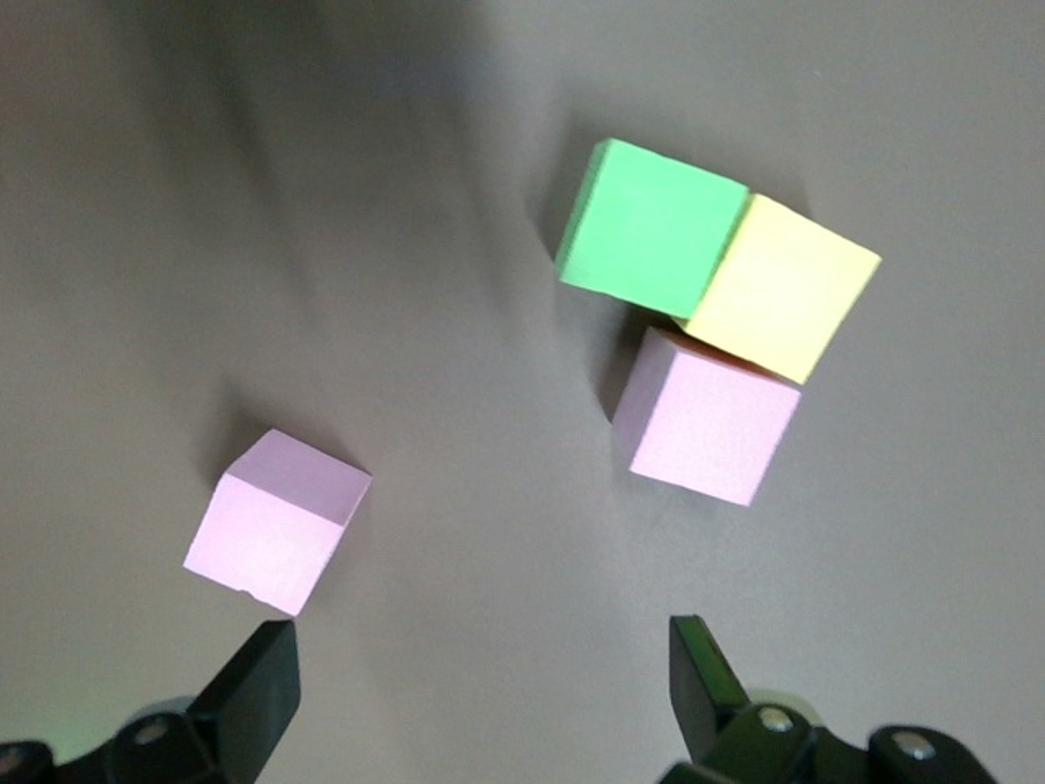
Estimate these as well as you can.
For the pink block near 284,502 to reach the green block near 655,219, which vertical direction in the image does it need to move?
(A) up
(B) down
A
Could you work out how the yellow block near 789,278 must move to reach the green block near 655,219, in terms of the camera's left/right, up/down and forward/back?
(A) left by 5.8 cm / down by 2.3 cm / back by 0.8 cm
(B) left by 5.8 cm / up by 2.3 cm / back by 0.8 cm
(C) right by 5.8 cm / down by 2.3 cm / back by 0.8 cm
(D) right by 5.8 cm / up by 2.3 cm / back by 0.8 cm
B
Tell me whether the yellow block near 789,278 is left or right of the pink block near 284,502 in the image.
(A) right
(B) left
A
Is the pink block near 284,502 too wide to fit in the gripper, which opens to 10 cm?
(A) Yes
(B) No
B
